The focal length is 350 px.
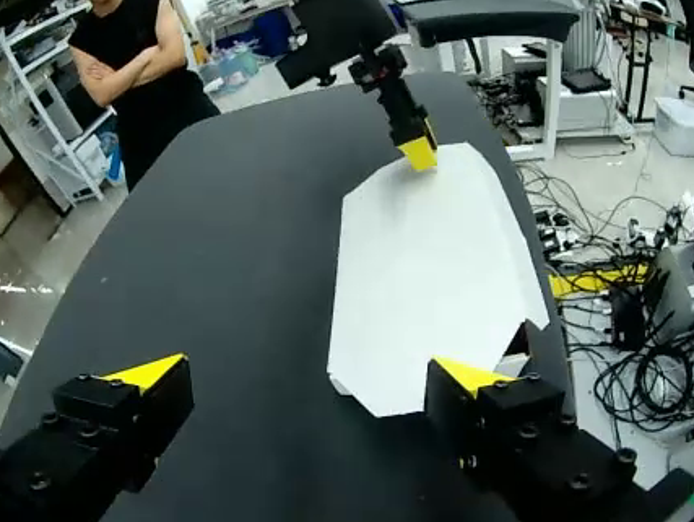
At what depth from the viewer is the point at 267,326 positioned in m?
0.318

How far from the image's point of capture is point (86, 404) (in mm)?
59

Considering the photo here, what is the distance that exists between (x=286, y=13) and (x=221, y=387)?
4601 mm

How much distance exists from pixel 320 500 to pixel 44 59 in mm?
3361

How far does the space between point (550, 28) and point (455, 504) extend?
1470 mm

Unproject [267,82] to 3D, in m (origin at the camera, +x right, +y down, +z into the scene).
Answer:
(-0.809, -1.886, 3.203)

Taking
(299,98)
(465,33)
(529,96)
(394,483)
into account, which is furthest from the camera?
(529,96)

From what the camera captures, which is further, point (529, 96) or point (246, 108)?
point (529, 96)

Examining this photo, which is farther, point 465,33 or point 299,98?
point 465,33

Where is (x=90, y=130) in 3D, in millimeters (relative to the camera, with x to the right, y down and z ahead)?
(-2212, -1115, 2213)

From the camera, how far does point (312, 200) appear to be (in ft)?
1.397

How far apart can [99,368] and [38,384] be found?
14.6 cm

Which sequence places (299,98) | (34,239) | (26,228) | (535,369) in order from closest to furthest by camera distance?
1. (535,369)
2. (299,98)
3. (34,239)
4. (26,228)

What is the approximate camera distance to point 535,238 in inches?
12.26

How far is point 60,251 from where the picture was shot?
2.080 meters

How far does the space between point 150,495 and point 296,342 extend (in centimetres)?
20.5

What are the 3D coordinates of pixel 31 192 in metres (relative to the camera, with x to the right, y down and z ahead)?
(-4.163, -0.846, 3.061)

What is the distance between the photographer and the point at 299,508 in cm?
20.3

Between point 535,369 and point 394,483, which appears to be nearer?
point 394,483

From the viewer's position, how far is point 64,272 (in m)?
1.861

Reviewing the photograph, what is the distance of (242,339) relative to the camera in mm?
314

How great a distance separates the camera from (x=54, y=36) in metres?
1.730

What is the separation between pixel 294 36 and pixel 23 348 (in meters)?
4.408
